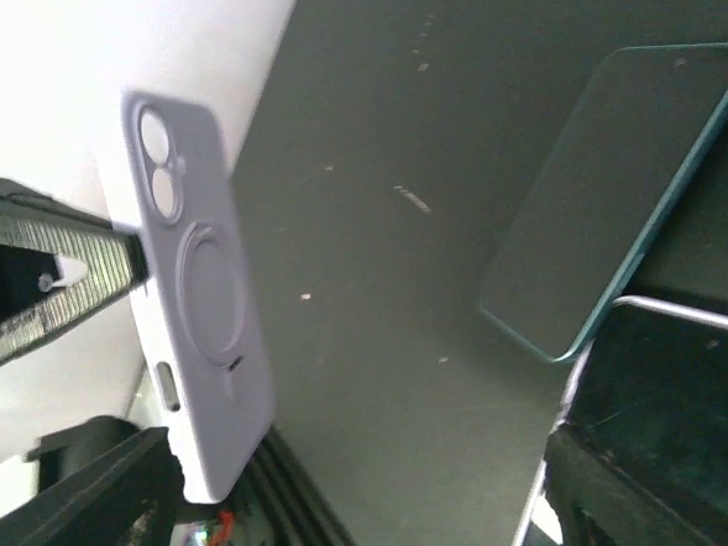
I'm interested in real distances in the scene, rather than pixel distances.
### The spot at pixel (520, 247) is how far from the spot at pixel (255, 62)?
Roughly 0.490m in a straight line.

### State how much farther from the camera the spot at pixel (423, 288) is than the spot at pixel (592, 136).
About 0.067m.

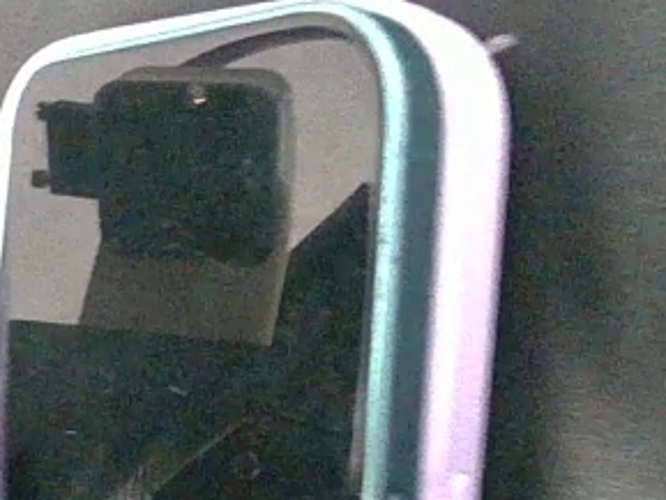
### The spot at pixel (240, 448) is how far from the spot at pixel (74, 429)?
Roughly 0.029m in a straight line.

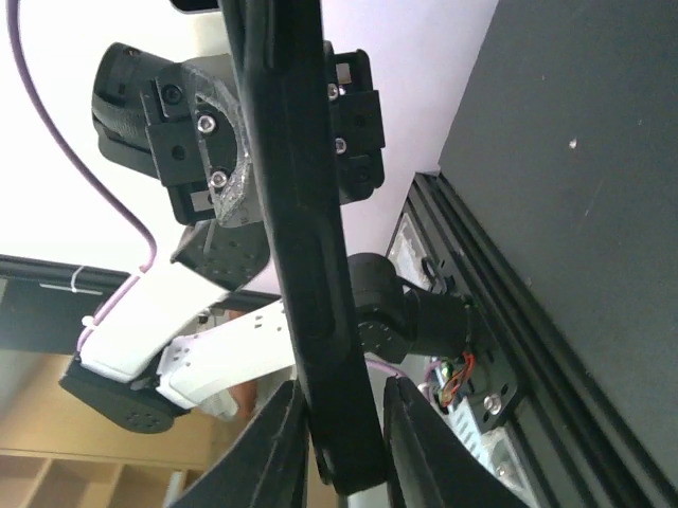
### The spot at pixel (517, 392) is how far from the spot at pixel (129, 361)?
Roughly 0.333m in a straight line.

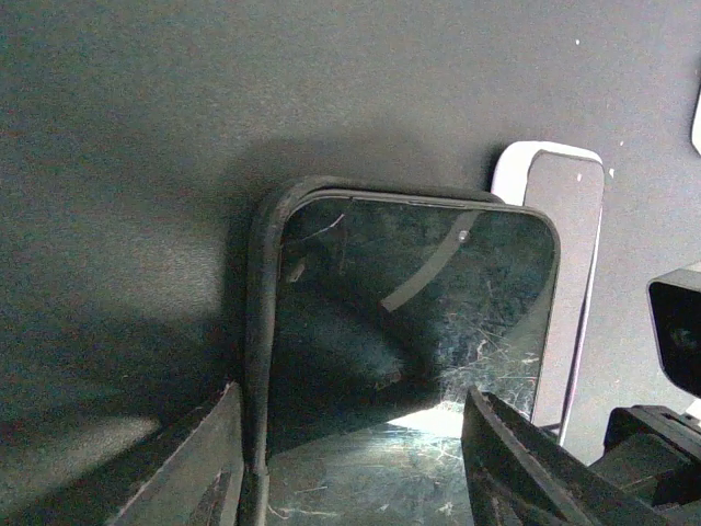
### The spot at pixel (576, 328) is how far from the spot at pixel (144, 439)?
Roughly 0.181m in a straight line.

